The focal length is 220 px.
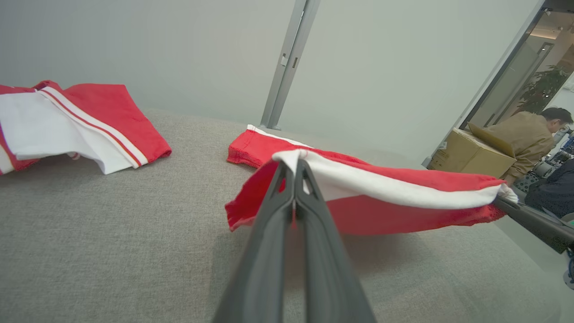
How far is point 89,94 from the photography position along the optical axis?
0.26 meters

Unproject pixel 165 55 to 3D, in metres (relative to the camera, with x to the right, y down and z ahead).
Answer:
(-0.318, -0.298, 0.551)

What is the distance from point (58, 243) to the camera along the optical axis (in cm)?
15.5

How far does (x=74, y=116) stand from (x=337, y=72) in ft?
2.51

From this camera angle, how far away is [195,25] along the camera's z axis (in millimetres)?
542

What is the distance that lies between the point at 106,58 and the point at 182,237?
1.841ft

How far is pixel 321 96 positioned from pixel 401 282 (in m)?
0.72

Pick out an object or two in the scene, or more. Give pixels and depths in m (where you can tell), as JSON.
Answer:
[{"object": "person", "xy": [529, 134]}, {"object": "cardboard box", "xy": [470, 155], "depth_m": 1.061}]

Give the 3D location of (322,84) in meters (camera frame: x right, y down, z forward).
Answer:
(0.125, -0.320, 0.804)

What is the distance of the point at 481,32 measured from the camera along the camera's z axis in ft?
2.75

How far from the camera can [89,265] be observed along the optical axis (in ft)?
0.50

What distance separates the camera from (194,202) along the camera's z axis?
231 mm

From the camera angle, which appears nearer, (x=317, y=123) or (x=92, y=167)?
(x=92, y=167)

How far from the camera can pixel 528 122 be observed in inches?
50.68

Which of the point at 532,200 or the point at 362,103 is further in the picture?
the point at 532,200

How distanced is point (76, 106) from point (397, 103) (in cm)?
102.8

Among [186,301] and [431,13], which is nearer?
[186,301]

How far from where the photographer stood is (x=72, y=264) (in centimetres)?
14.9
